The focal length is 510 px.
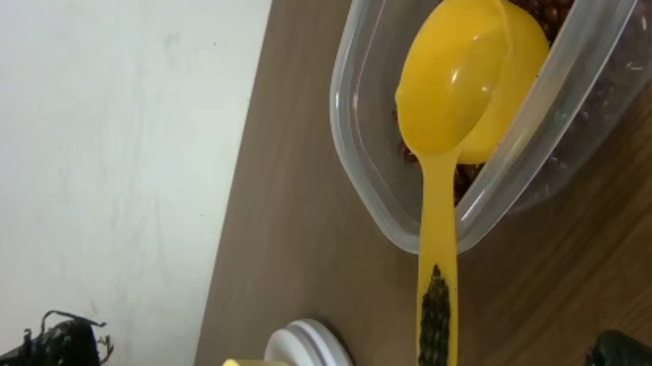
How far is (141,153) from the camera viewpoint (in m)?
0.608

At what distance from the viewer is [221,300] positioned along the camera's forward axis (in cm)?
77.2

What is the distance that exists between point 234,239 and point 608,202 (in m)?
0.550

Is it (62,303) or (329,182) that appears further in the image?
(62,303)

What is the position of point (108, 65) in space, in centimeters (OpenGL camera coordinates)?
(-21.8, 11.8, -51.8)

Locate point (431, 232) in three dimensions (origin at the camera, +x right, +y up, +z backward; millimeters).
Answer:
(39, -18, -186)

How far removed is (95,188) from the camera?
619 millimetres

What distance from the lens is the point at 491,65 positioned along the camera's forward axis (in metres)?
0.202

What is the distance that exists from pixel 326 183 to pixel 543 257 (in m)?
0.229

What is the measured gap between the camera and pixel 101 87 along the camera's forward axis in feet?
1.747

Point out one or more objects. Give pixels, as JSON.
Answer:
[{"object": "clear tub", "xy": [572, 78]}]

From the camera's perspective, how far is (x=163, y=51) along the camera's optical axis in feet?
1.729

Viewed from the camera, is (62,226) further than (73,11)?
Yes

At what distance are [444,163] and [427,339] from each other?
0.064 meters

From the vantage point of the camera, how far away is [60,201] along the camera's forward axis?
61.5 centimetres

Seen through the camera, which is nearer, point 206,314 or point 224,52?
point 224,52

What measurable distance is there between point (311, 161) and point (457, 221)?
29.4 cm

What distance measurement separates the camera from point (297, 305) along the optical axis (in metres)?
0.512
